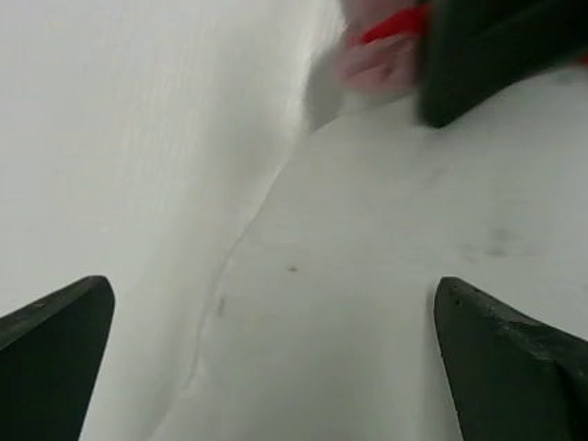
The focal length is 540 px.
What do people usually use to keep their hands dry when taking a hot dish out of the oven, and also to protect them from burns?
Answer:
Oven gloves
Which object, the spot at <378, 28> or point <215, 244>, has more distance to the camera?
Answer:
point <215, 244>
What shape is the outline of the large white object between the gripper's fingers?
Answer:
Its visible edge is a gently curving line.
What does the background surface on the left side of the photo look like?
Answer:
A plain, pale whitish surface
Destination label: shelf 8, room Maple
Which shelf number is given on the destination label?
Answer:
Shelf 8
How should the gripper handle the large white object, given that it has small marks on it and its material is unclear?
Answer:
Close on it slowly and gently, in case it is soft or easily damaged.
